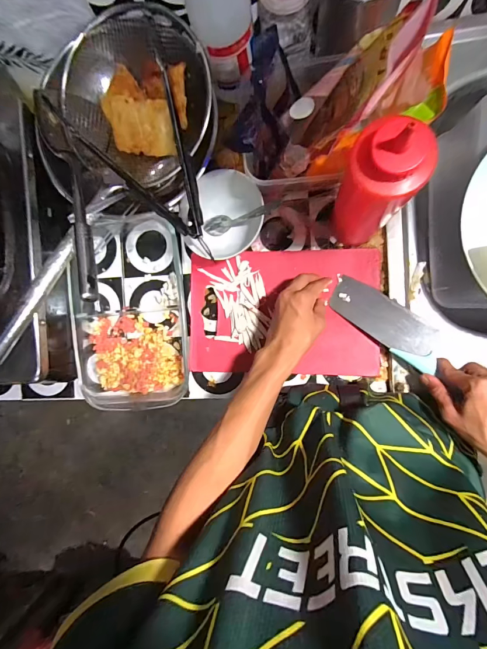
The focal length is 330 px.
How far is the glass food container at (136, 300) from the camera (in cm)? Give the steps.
Opposite edges: (119, 217), (137, 410)
Physical size ~ 30.3 cm
Size in pixels = sqrt((137 - 119)**2 + (410 - 217)**2) = 194 px
Depth = focal length * physical size / size in pixels = 330 * 30.3 / 194 = 51.5 cm
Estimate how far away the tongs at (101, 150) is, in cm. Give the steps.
Opposite edges: (113, 8), (212, 257)
Physical size ~ 33.4 cm
Size in pixels = sqrt((212 - 113)**2 + (257 - 8)**2) = 268 px
Depth = focal length * physical size / size in pixels = 330 * 33.4 / 268 = 41.1 cm
